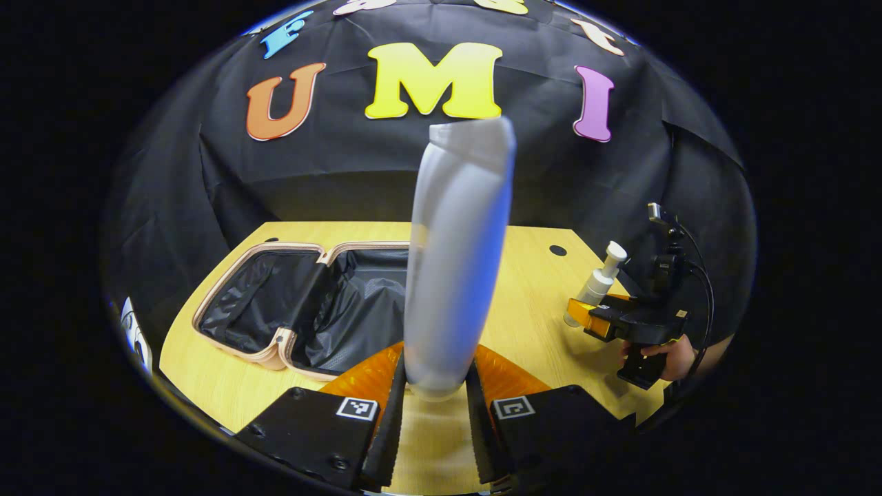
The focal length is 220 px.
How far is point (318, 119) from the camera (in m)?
0.41
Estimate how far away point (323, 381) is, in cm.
20.8
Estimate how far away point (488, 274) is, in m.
0.07
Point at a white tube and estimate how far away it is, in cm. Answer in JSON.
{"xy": [466, 167], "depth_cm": 6.3}
